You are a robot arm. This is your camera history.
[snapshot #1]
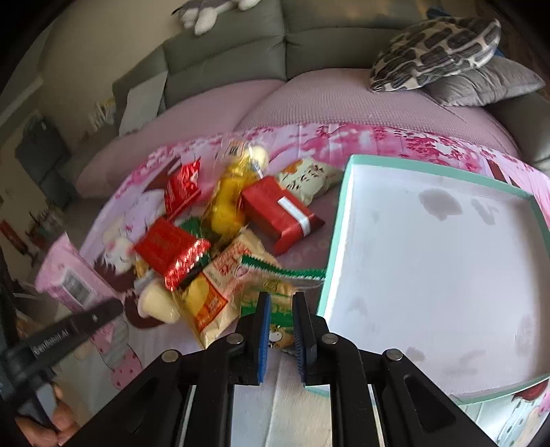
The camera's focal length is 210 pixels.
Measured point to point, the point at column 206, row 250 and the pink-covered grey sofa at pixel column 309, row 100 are 41.3 cm apart.
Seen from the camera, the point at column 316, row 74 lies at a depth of 57.0 cm.
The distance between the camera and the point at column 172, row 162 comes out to 37.4 cm.
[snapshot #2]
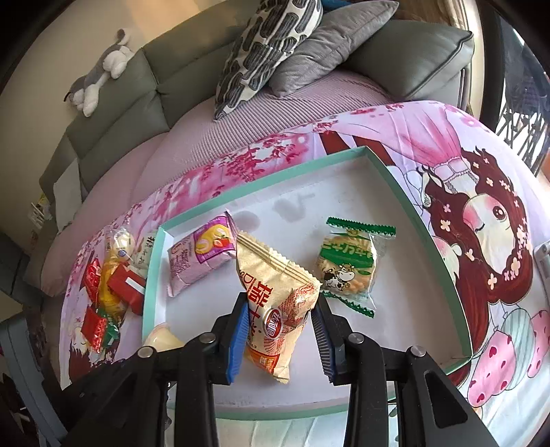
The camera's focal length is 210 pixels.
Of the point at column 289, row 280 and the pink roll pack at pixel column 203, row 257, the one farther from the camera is the pink roll pack at pixel column 203, row 257.
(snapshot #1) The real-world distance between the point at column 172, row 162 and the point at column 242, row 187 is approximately 25.6 cm.
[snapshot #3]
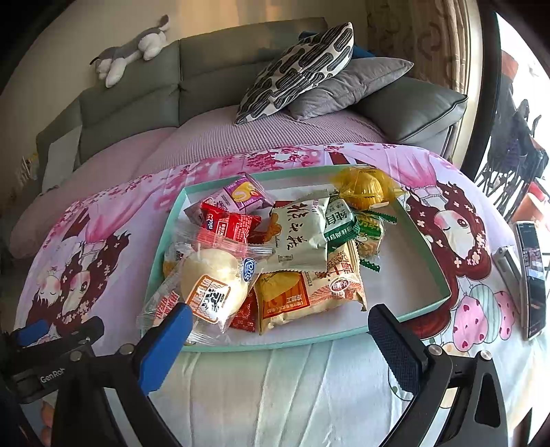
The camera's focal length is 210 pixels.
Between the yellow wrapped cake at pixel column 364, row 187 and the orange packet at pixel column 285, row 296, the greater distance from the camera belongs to the yellow wrapped cake.
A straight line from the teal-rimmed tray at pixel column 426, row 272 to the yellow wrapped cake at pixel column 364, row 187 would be 11.4 cm long.
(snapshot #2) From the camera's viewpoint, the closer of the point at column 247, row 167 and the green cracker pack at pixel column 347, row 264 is the green cracker pack at pixel column 347, row 264.
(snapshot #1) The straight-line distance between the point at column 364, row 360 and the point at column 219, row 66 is 116.9 cm.
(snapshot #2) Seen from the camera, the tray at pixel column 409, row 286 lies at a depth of 14.8 cm.
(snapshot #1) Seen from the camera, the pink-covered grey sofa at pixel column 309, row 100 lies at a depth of 40.1 cm.
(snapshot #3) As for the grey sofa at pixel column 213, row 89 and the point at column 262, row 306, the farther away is the grey sofa at pixel column 213, row 89.
